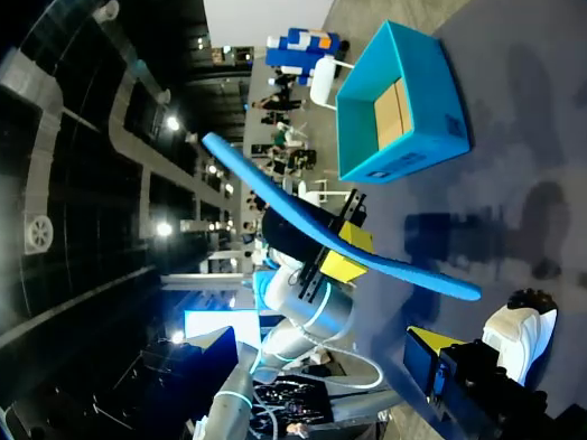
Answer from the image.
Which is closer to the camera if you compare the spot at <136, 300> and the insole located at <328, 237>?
the insole located at <328, 237>
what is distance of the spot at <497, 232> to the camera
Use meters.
0.277 meters
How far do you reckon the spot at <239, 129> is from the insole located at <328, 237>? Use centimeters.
823.1 centimeters
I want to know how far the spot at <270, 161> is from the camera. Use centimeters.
633.4 centimeters
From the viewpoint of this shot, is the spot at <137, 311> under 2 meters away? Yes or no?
no
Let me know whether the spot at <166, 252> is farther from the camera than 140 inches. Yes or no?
yes
